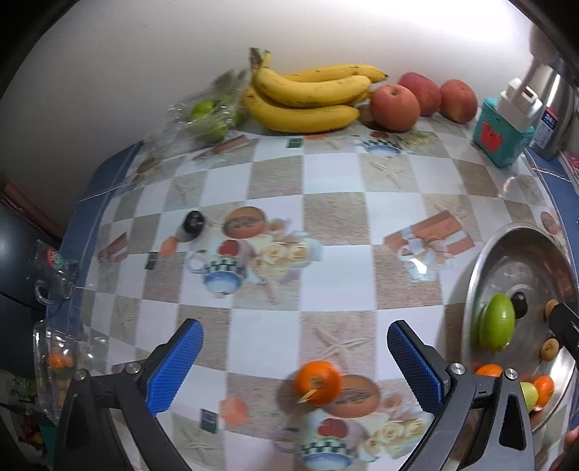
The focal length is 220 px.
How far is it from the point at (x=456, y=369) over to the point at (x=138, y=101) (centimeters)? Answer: 63.5
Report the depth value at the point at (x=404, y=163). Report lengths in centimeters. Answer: 23.2
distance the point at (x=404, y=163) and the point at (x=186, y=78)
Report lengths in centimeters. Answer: 43.0
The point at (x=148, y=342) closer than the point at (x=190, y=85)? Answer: yes
